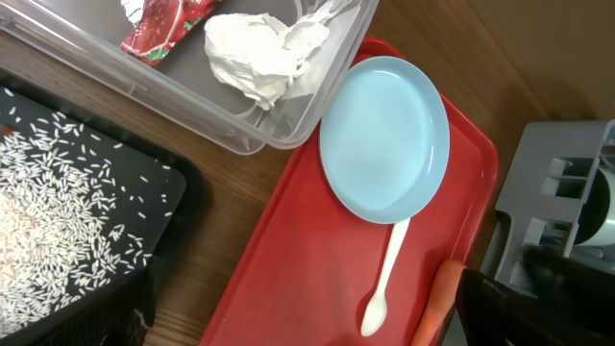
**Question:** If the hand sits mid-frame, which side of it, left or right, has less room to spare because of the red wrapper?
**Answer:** Left.

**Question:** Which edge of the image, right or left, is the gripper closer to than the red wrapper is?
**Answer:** Right.

